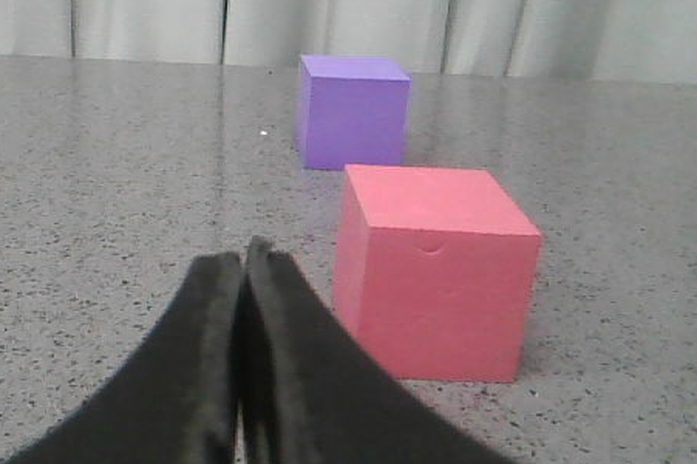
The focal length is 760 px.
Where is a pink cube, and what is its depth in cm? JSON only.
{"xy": [436, 248], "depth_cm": 26.1}
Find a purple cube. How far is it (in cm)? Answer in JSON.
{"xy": [351, 96], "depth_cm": 45.9}
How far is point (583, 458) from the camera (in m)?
0.244
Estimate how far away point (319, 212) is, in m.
0.411
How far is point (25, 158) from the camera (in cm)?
46.9
